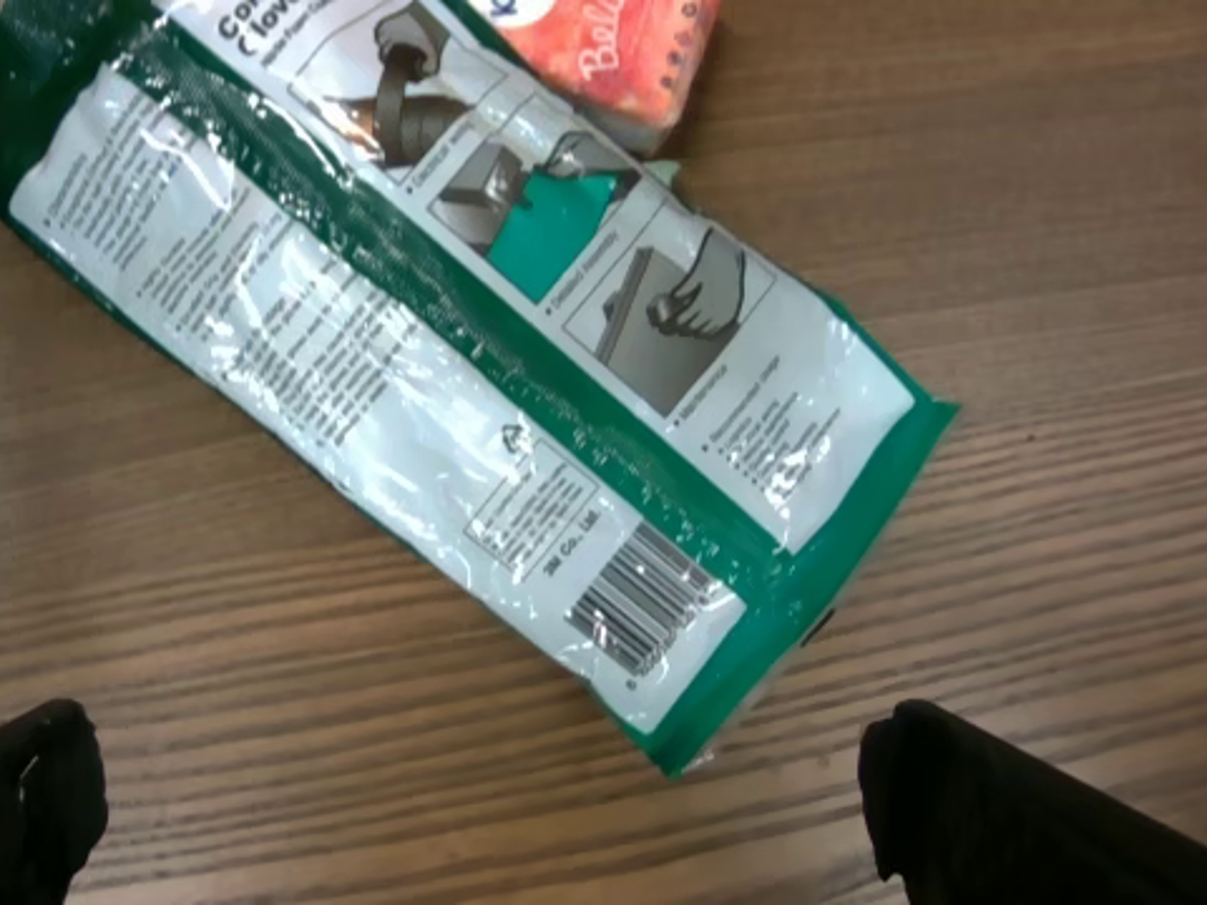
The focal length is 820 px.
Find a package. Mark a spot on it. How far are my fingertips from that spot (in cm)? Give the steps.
Where the fingertips would meet: at (487, 743), depth ≈ 9.5 cm
Package: at (619, 423), depth ≈ 22.4 cm
Ahead = object depth − fingertip depth = 22.4 − 9.5 = 12.9 cm
Right of the fingertips ≈ 3.5 cm
Down from the fingertips ≈ -4.2 cm
Total distance = √(ahead² + right² + down²) = √(12.9² + 3.5² + (-4.2)²) = 14.0 cm
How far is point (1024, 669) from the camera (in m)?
0.284
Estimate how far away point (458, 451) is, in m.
0.223
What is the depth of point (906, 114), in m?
0.289
